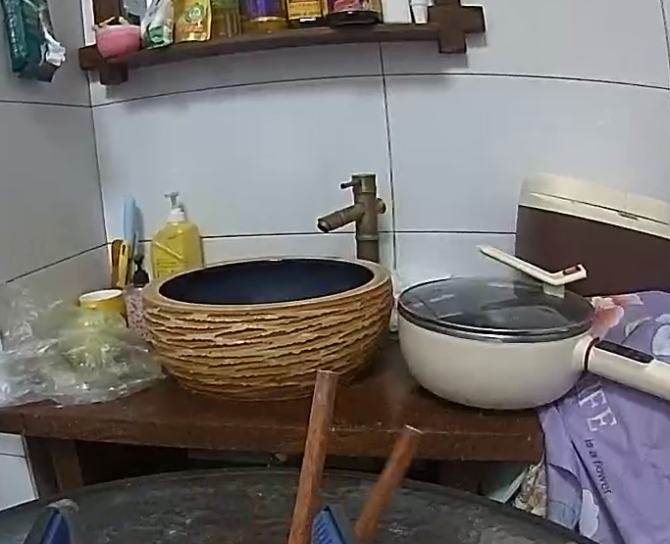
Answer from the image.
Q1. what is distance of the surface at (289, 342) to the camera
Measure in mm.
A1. The depth is 780 mm.

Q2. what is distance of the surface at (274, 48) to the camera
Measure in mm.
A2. The depth is 1101 mm.

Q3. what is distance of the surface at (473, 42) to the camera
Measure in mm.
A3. The depth is 1083 mm.

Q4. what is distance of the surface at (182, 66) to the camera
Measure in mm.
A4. The depth is 1142 mm.

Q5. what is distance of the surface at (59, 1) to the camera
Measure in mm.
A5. The depth is 1044 mm.

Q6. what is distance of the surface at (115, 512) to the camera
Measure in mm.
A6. The depth is 555 mm.

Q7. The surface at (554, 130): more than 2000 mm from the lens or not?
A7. no

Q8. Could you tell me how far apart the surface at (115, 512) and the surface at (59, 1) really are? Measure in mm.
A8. They're about 994 mm apart.

